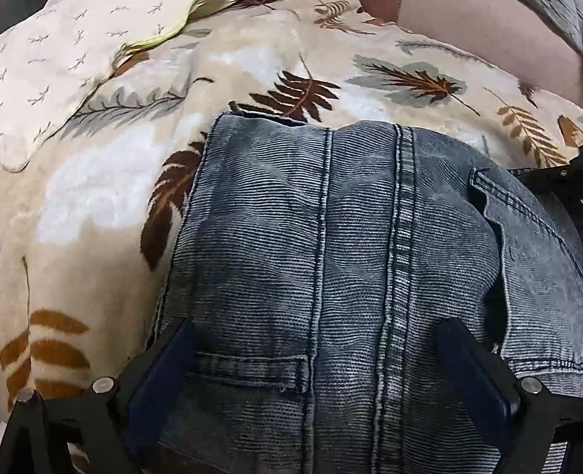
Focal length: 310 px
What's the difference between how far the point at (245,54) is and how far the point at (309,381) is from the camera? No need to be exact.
11 centimeters.
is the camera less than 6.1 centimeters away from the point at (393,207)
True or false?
False.
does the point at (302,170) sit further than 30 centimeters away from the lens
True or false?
False.
